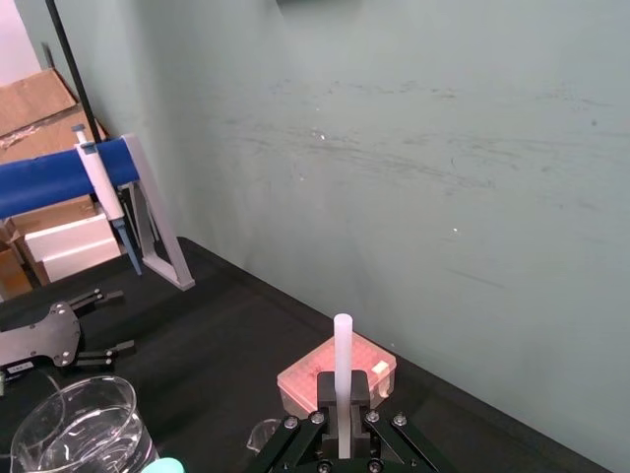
Operator: Which has more distance from the camera: the point at (572, 213) or the point at (25, 27)? Reply in plain English.
Robot: The point at (25, 27) is more distant.
Operator: Pick the nearer of the point at (54, 356) and the point at (169, 367). Reply in plain English.
Robot: The point at (54, 356) is the nearer one.
Operator: From where this photo was taken, how far away is the point at (250, 33)? Reply in plain English.
Robot: The camera is 87.7 centimetres from the point at (250, 33).
Operator: depth from camera for the point at (315, 71)
Reply in plain English.
Robot: The point at (315, 71) sits about 78.9 centimetres away.
